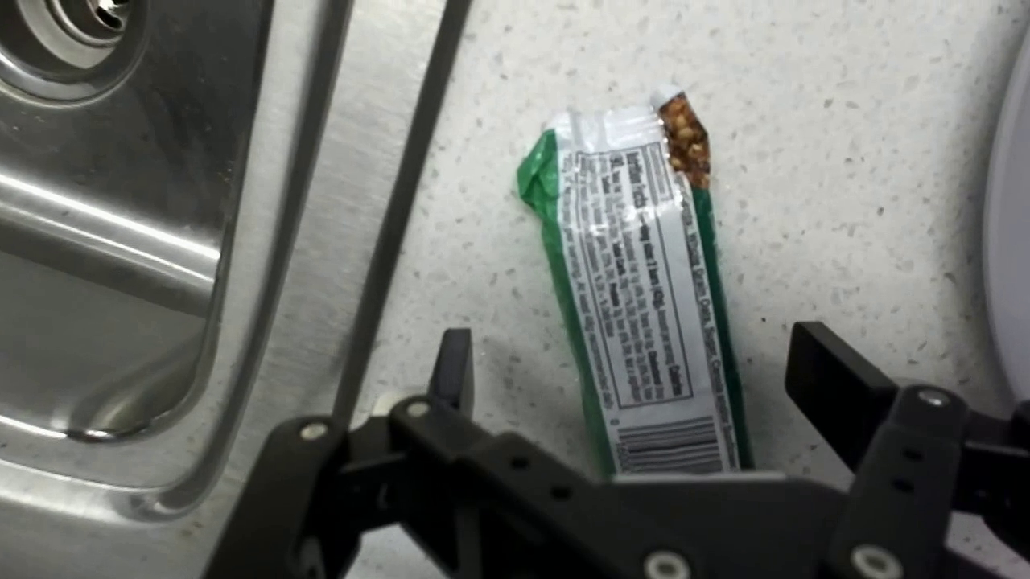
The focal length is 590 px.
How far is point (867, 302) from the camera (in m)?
0.165
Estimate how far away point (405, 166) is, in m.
0.162
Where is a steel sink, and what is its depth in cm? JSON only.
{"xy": [354, 161], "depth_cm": 16.2}
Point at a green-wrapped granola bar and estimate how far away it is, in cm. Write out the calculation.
Position in the image: (644, 281)
Edge pixels: (558, 299), (718, 277)
Size in pixels = sqrt((718 - 558)^2 + (299 - 277)^2) = 162 px
Actual size: about 4.0 cm
Depth = focal length * actual size / size in pixels = 590 * 4.0 / 162 = 14.6 cm
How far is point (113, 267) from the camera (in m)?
0.285
